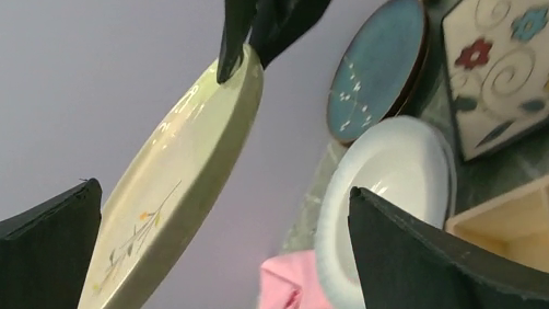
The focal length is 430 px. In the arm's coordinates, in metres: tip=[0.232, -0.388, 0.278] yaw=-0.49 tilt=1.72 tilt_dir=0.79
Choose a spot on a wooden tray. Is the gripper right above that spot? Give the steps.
Wooden tray: at (538, 206)
Spot straight below the gripper: right of the image
Gap right in the image ≈ 0.012 m, after correcting for the viewing angle (in raw pixels, the point is left of the landing spot)
Gap up in the image ≈ 0.104 m
Image right, in the arm's axes = (cos(yaw), sin(yaw)) = (cos(-0.49), sin(-0.49)) = (0.882, -0.471)
Image up, in the arm's axes = (-sin(yaw), cos(yaw)) = (0.471, 0.882)
Move = gap right × image right + gap up × image up = 0.012 × (0.882, -0.471) + 0.104 × (0.471, 0.882) = (0.060, 0.086) m
Goal = tip + move = (0.232, -0.388) + (0.060, 0.086) = (0.292, -0.302) m
Length of the move = √(0.060² + 0.086²) = 0.105 m
Lined up (within 0.02 m)? 0.105 ≥ 0.02, so no
